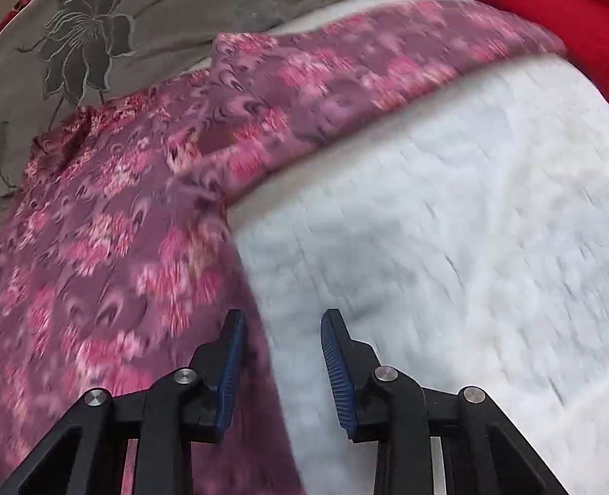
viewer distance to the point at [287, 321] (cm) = 14.0
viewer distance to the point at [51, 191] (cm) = 24.8
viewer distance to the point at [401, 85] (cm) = 17.1
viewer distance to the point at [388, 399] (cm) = 7.3
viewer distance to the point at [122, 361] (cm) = 13.6
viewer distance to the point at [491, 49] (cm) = 16.8
